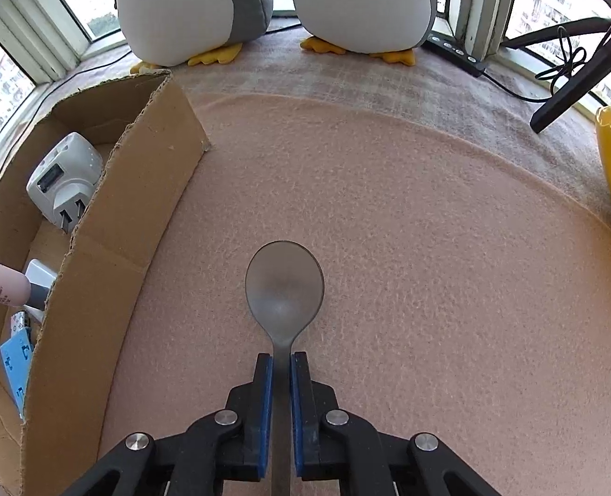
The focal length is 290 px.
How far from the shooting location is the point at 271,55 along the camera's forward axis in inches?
9.11

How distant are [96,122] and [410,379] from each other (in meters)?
0.287

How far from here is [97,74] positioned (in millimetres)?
308

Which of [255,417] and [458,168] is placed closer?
[255,417]

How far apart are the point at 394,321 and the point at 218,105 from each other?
0.198 m

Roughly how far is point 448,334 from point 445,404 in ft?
0.109

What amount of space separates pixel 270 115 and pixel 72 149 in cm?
13.4

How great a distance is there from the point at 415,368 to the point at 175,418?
0.395ft

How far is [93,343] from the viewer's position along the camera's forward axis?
0.349 ft

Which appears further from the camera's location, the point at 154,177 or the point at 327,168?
the point at 327,168

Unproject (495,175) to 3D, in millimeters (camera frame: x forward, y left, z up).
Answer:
(155, -124, 52)

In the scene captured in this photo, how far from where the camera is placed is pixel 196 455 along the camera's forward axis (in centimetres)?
5.4

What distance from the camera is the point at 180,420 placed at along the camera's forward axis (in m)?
0.115

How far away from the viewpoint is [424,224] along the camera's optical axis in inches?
5.70

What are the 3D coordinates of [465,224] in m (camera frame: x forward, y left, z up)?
(0.143, -0.089, 0.016)

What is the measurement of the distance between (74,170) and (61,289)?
0.295ft

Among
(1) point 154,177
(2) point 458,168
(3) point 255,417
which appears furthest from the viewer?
(2) point 458,168

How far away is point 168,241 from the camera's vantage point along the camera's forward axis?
155mm

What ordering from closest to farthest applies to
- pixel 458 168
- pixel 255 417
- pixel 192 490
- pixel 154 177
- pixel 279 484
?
1. pixel 192 490
2. pixel 255 417
3. pixel 279 484
4. pixel 154 177
5. pixel 458 168

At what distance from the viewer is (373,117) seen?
17.8cm

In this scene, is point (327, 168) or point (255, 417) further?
point (327, 168)

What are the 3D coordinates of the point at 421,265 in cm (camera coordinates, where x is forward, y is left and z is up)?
(13.6, -5.8, -0.8)

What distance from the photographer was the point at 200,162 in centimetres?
17.7
